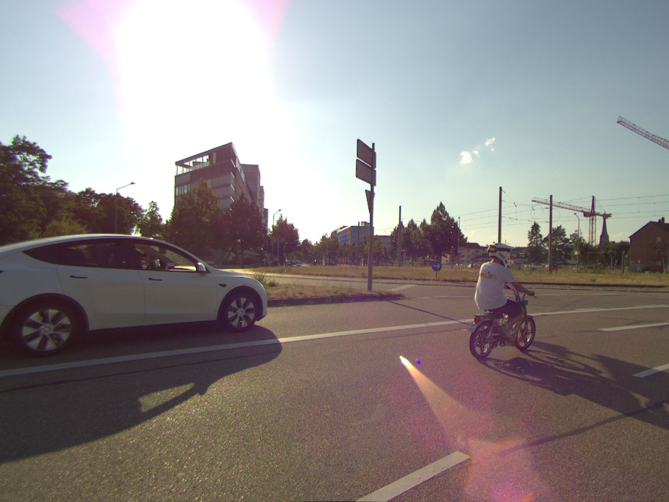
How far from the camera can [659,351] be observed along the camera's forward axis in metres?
6.58

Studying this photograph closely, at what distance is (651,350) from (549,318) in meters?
2.84

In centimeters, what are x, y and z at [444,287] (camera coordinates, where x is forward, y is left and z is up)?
(1731, -466, -147)

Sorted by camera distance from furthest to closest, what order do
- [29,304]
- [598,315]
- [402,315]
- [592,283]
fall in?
1. [592,283]
2. [598,315]
3. [402,315]
4. [29,304]

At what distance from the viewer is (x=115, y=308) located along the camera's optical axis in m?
6.01

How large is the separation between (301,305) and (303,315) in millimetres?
1536

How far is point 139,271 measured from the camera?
6319 millimetres

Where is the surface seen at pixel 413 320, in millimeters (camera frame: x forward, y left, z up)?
(8955, -1727, -1453)

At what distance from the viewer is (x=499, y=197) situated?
42561 mm

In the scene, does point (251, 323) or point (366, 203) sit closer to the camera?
point (251, 323)

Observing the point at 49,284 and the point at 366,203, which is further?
the point at 366,203

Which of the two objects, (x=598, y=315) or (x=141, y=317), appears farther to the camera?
(x=598, y=315)

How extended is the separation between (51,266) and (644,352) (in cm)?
887

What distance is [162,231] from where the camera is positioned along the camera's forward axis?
57412 mm

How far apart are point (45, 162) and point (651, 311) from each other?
6441 cm

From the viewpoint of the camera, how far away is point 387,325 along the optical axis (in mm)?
8190

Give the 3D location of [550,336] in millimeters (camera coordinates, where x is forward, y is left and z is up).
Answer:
(7624, -4035, -1541)

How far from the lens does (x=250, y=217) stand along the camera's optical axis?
71.4 metres

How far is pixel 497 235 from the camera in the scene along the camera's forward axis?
42486 millimetres

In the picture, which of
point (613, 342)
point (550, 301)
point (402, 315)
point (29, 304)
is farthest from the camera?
point (550, 301)

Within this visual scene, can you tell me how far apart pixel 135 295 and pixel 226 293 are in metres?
1.55

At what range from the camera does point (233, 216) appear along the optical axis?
7266cm

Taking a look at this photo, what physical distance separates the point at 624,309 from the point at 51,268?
1333cm
